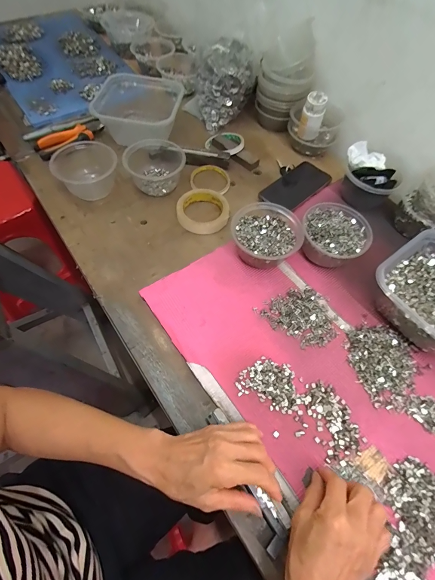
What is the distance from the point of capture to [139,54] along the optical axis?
780 mm

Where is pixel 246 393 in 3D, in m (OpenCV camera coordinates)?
(0.039, 0.142, 0.407)

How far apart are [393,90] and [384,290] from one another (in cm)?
38.9

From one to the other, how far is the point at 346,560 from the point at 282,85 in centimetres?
79.0

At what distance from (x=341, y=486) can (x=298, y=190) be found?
0.65 metres

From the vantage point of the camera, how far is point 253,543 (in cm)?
33.9

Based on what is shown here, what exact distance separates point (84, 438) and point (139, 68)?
86.5 centimetres

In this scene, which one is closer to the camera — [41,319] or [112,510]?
[112,510]

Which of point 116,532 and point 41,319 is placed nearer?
point 116,532

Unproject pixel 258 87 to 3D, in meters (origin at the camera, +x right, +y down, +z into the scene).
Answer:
(0.092, -0.456, 0.671)

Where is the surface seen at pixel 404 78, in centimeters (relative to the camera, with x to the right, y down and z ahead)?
(32.9, -37.2, 52.5)

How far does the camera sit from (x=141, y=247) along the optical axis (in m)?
0.54

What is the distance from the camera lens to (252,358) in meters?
0.43

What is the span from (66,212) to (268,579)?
2.029 feet

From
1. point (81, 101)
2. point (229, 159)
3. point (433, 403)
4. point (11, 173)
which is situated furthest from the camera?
point (11, 173)

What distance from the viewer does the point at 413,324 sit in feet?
1.38

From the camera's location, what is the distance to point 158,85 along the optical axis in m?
0.70

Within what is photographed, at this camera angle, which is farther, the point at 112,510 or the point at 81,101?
the point at 81,101

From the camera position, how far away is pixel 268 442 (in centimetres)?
38.0

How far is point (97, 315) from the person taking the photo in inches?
44.85

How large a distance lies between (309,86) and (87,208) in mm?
538

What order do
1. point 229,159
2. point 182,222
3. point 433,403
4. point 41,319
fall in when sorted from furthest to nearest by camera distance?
point 41,319
point 229,159
point 182,222
point 433,403

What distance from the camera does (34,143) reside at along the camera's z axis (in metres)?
0.62
